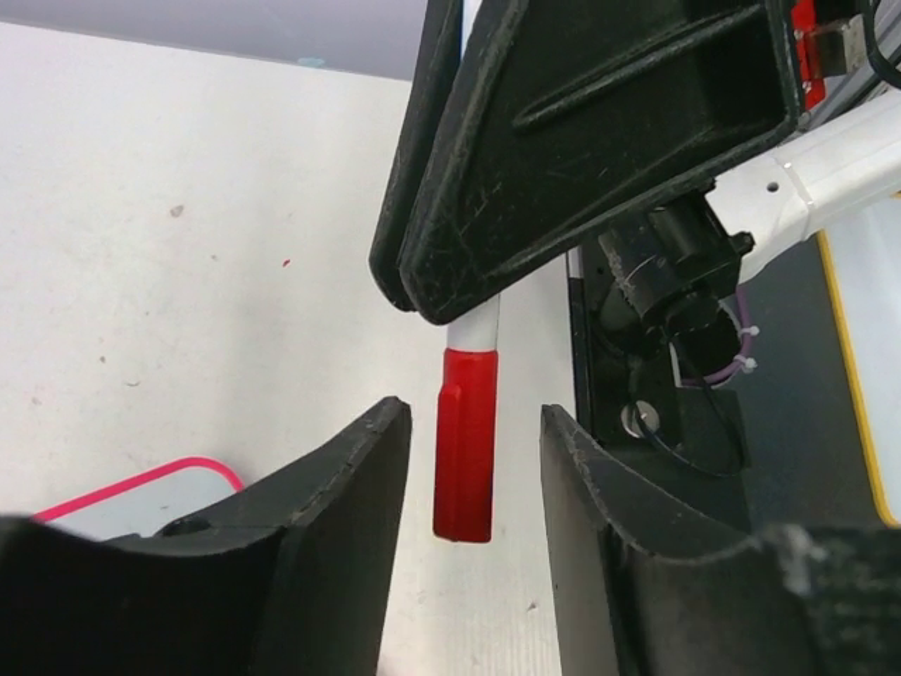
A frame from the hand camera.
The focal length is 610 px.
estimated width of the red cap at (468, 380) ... 1.1 cm
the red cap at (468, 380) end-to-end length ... 3.8 cm
